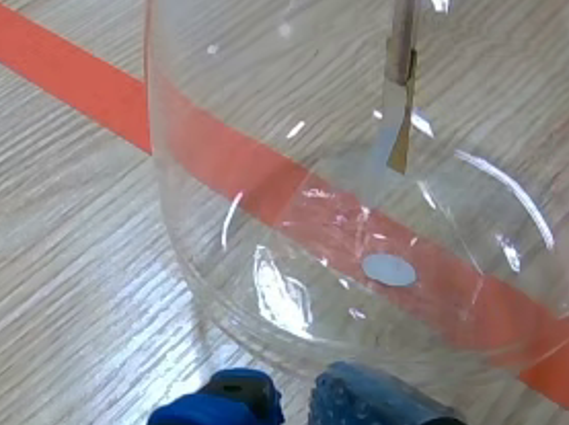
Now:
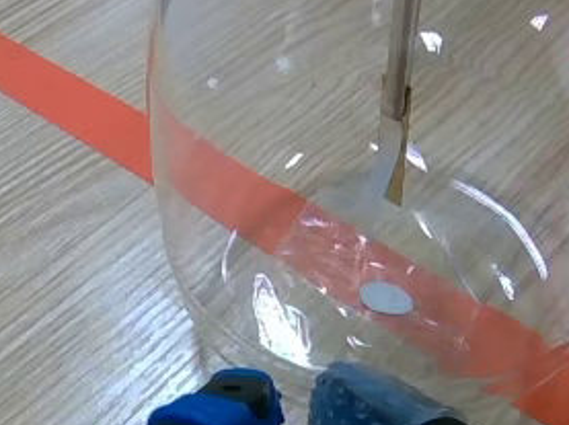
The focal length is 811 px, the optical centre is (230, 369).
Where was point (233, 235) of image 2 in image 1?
[232, 205]
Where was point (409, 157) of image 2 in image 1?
[414, 121]
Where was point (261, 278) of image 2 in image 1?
[262, 250]
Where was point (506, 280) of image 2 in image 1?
[511, 251]
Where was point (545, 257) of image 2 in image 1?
[551, 228]
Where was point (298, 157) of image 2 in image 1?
[300, 126]
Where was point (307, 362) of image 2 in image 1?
[308, 334]
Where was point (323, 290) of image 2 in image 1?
[324, 262]
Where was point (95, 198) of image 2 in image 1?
[93, 168]
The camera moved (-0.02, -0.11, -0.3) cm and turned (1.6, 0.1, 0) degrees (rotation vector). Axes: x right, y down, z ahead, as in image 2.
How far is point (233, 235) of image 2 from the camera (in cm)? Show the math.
Match in image 1: (232, 205)
Lens distortion: small
Without the rotation = (232, 205) rotated by (-1.6, -0.1, 0) degrees = (231, 228)
Parallax in y = 228 − 235 = -7 px, too small to triangulate
Estimated depth ≈ 19.9 cm
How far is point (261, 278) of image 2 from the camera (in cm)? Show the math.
Match in image 1: (262, 250)
Lens distortion: small
Without the rotation = (262, 250) rotated by (-1.6, -0.1, 0) degrees = (260, 273)
Parallax in y = 273 − 278 = -5 px, too small to triangulate
Estimated depth ≈ 19.0 cm
